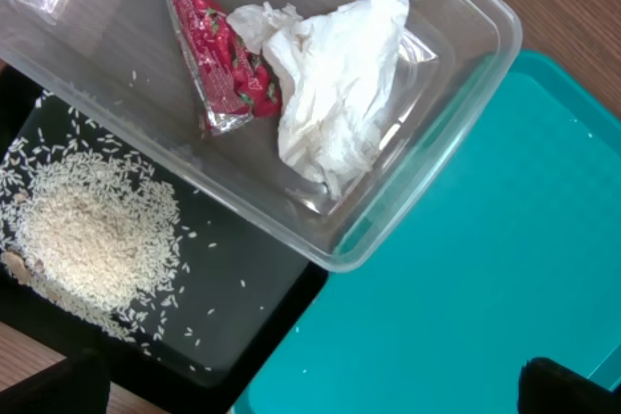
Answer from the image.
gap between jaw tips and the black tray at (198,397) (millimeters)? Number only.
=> 333
